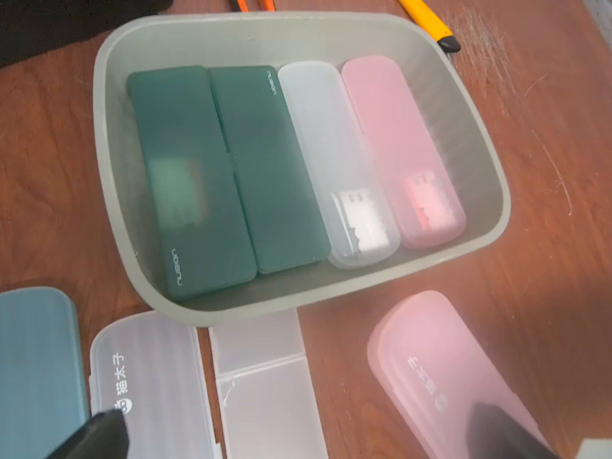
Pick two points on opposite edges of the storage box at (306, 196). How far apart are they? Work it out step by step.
Real size ~ 26.3 cm
Edge pixels: (267, 13), (328, 297)
Size in pixels = sqrt((328 - 267)**2 + (297 - 13)**2) = 290 px
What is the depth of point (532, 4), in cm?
61.0
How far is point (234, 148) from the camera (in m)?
0.338
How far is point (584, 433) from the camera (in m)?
0.351
